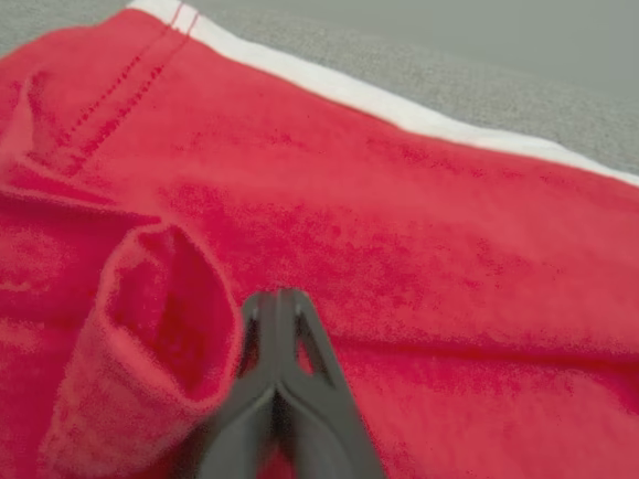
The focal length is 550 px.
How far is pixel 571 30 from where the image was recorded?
49.2 centimetres

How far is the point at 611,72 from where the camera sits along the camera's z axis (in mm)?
510

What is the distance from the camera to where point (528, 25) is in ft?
1.64

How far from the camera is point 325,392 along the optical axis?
79mm

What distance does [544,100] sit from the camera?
23.5 centimetres

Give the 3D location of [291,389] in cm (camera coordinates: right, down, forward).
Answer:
(-0.4, 2.2, 7.9)

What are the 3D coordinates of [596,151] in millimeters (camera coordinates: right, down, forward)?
(98, -31, 209)

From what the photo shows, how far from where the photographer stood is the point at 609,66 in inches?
19.94

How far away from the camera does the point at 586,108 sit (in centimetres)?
23.8

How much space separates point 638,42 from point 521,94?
32.7 centimetres

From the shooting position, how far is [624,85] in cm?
51.4

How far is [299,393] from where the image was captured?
7.8cm

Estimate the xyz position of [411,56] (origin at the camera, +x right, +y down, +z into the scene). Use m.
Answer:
(0.038, -0.077, 0.242)
